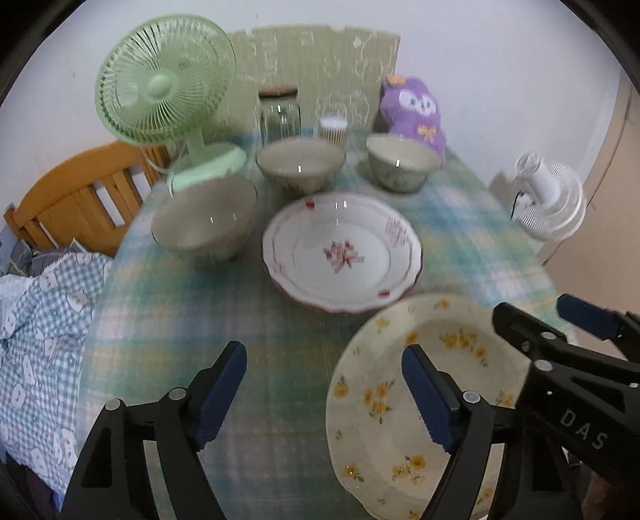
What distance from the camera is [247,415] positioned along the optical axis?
0.186 meters

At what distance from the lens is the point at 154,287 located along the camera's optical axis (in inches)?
10.15

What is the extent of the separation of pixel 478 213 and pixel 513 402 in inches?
12.80

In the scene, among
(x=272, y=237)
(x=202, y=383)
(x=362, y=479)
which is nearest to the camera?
(x=202, y=383)

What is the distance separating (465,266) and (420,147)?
0.729 ft

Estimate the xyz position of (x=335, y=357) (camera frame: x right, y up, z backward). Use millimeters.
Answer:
(11, -73, -221)

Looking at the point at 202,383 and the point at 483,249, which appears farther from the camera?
the point at 483,249

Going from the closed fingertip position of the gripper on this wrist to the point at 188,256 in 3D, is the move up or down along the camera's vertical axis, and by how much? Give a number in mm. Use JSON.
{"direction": "up", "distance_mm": 57}

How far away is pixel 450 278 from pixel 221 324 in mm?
269

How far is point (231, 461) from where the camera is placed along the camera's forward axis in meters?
0.159

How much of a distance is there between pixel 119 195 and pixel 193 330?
0.592m

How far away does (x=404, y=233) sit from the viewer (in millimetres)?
276

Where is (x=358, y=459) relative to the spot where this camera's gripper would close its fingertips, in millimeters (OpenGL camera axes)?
(25, -87, -2)

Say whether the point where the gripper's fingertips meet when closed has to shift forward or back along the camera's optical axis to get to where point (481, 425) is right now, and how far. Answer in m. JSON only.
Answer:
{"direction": "back", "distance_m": 0.076}

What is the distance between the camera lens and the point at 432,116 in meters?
0.387

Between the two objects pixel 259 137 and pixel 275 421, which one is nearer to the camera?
pixel 275 421

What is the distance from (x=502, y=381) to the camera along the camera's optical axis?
0.569ft

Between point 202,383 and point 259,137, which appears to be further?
point 259,137

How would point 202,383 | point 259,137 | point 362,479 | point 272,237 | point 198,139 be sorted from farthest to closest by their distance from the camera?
point 259,137 → point 198,139 → point 272,237 → point 362,479 → point 202,383

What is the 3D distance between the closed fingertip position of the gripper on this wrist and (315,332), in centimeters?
10.6

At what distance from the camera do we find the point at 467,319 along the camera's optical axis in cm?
19.8

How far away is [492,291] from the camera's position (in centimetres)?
26.5

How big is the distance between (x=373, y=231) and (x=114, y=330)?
1.168ft

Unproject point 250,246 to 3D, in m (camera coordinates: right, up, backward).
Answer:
(-0.091, 0.041, -0.298)

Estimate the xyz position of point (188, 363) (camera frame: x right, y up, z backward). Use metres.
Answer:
(-0.134, -0.084, -0.209)

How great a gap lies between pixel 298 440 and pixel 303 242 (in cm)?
21.5

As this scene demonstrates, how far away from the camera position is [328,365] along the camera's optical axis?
216 mm
